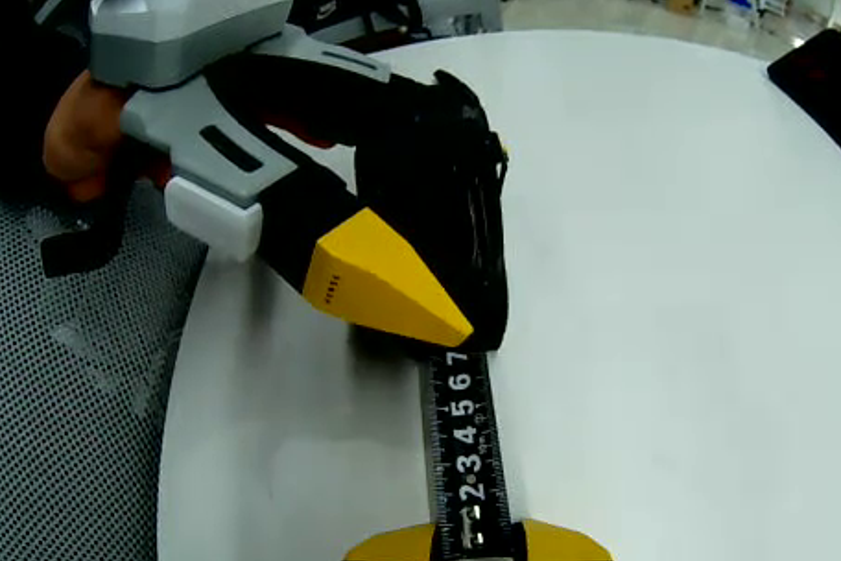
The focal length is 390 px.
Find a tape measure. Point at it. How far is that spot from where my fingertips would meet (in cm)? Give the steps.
Where the fingertips would meet: pixel (488, 506), depth ~ 12.5 cm
Tape measure: pixel (467, 486), depth ~ 10.9 cm
Ahead = object depth - fingertip depth = 10.9 - 12.5 = -1.6 cm
Right of the fingertips ~ -0.7 cm
Down from the fingertips ~ -1.5 cm
Straight-line distance = sqrt(ahead**2 + right**2 + down**2) = sqrt((-1.6)**2 + (-0.7)**2 + (-1.5)**2) = 2.3 cm
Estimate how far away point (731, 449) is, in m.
0.12
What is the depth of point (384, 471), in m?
0.14
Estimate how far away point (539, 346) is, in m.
0.16
